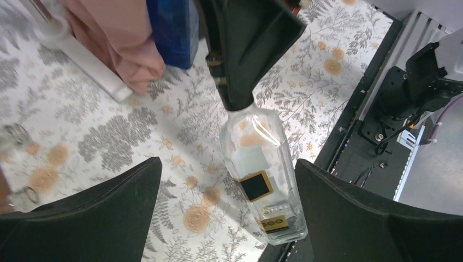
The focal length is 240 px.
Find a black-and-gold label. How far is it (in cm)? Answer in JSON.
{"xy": [254, 185], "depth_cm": 22.8}
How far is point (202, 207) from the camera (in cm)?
37.2
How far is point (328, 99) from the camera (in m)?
0.473
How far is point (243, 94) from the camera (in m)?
0.198
